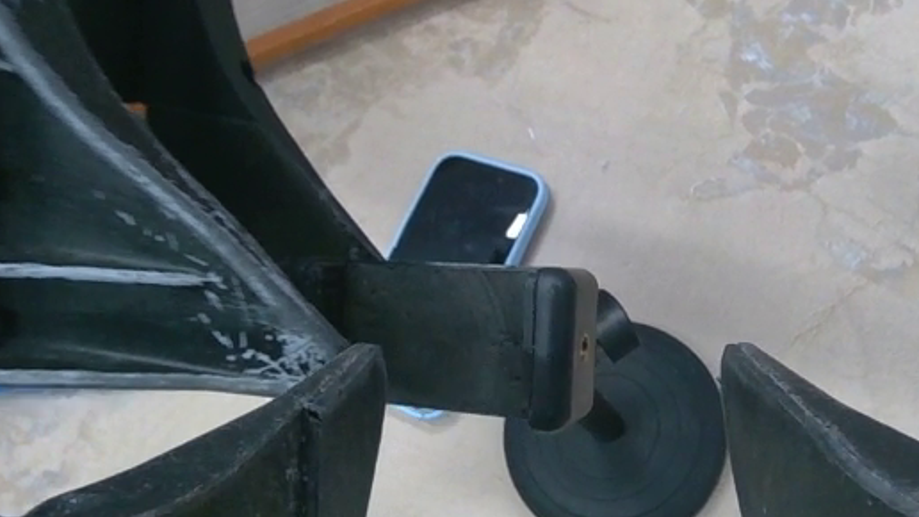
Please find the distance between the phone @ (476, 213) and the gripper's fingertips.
The phone @ (476, 213) is 12.0 in away.

